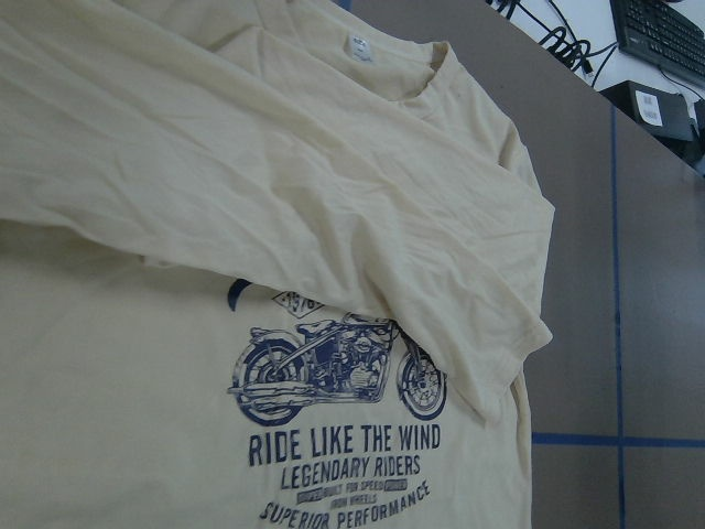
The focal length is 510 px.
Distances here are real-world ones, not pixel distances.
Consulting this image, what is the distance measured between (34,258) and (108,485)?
0.111 m

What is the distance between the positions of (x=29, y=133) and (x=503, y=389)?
370 millimetres

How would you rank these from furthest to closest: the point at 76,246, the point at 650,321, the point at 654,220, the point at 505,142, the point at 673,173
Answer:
the point at 673,173, the point at 654,220, the point at 650,321, the point at 505,142, the point at 76,246

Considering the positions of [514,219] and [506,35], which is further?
[506,35]

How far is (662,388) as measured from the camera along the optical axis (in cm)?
61.7

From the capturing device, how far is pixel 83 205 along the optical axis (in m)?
0.239

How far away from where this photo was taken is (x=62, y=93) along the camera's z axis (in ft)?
0.823

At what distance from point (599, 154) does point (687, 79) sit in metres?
0.734

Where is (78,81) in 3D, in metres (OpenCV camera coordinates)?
(-0.138, -0.094, 0.256)

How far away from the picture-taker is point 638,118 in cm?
76.9

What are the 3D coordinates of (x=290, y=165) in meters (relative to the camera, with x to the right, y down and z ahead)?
(-0.040, -0.065, 0.329)

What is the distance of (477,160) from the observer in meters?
0.445

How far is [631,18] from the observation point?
0.941 meters

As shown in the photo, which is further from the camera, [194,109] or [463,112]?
[463,112]

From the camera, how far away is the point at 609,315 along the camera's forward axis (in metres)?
0.560

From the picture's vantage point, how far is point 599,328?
543 millimetres

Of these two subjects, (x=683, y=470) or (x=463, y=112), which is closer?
(x=463, y=112)

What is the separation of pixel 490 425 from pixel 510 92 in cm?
31.1

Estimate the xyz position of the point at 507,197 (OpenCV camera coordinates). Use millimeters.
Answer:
(138, -62, 457)

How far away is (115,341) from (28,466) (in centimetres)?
6.3

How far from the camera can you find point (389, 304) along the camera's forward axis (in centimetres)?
35.5

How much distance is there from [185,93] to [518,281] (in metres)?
0.301

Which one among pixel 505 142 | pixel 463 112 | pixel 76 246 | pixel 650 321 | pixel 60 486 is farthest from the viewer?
pixel 650 321
